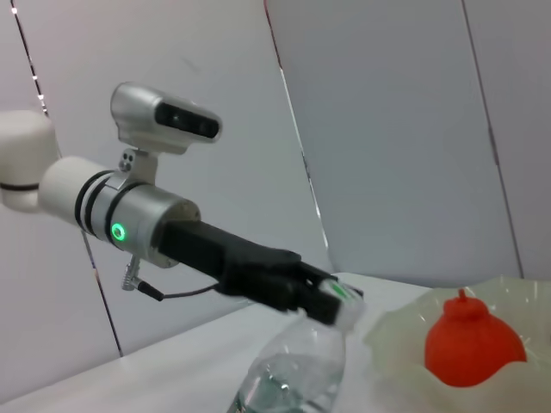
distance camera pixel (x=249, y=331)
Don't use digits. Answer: Seven hundred eighty-three millimetres.
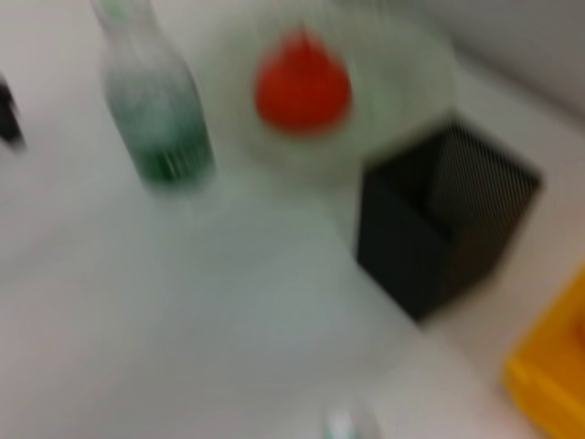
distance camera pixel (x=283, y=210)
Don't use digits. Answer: Four hundred twenty-six millimetres.
